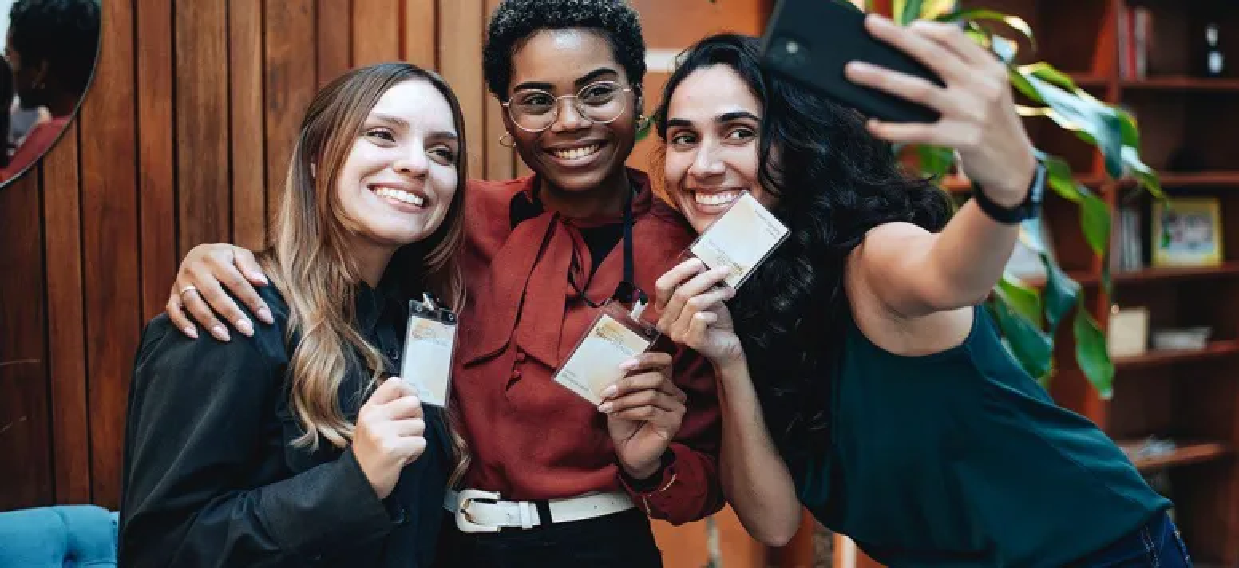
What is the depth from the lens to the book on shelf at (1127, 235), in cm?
471.9
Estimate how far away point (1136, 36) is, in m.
4.64
